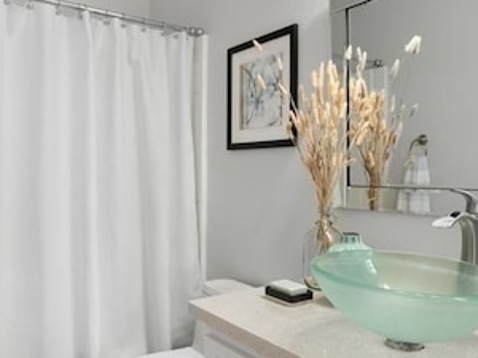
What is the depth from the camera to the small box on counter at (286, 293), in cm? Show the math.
Edge pixels: (265, 285), (312, 297)
Real size across the line of sight ≈ 13.7 cm
Size in pixels = sqrt((312 - 265)^2 + (297 - 285)^2) = 49 px
Focal length ≈ 440 px
Distance from the camera = focal length * real size / size in pixels = 440 * 13.7 / 49 = 123.0 cm
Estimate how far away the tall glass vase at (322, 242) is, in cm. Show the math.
Edge pixels: (337, 208), (306, 285)
Real size across the line of sight ≈ 26.1 cm
Size in pixels = sqrt((337 - 306)^2 + (285 - 208)^2) = 83 px
Distance from the camera = focal length * real size / size in pixels = 440 * 26.1 / 83 = 138.4 cm
